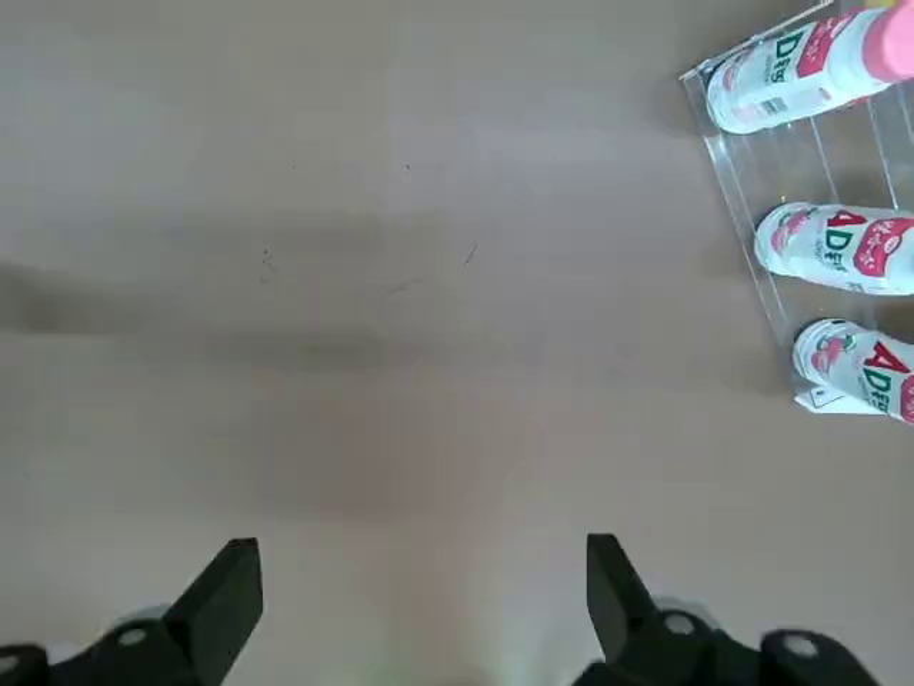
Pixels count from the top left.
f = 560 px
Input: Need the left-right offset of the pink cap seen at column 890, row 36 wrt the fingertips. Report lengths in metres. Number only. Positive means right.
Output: 0.241
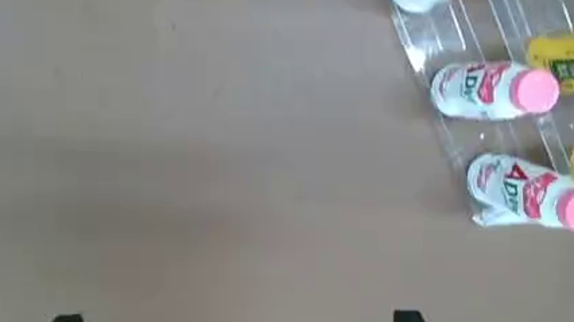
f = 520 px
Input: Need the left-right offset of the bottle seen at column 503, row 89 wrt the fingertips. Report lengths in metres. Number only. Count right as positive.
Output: 0.223
